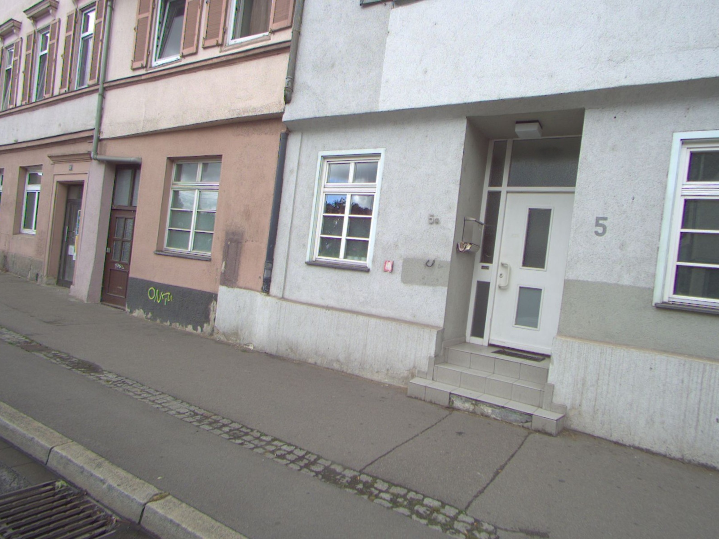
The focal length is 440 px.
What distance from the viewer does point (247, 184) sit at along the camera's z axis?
24.9 feet

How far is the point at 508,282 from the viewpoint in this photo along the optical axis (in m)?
6.10

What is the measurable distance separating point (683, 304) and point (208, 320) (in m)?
6.90

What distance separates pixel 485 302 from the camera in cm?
722

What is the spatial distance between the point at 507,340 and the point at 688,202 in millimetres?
2638

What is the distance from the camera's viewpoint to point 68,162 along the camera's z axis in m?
11.0

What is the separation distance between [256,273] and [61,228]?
7.20 meters

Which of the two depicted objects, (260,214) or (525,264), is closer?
(525,264)

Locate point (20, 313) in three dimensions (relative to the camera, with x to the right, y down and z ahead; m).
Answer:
(-5.98, 0.76, 8.01)

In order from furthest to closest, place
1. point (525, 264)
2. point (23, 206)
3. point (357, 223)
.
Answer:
point (23, 206)
point (357, 223)
point (525, 264)

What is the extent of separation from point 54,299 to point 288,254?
6.10m

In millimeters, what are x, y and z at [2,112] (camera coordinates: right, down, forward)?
(-10562, -4463, 13625)

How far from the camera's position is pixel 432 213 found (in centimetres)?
582

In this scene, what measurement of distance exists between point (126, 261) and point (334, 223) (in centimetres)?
548

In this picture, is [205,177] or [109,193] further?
[109,193]

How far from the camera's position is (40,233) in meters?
11.7

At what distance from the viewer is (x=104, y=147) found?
10.0 meters

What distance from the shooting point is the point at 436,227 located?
574 cm

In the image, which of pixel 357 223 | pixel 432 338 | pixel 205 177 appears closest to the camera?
pixel 432 338

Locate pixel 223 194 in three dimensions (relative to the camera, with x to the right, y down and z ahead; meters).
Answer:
(-2.39, -1.27, 7.93)

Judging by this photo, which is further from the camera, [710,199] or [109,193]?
[109,193]

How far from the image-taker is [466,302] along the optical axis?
614 centimetres

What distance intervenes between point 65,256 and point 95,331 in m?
5.10
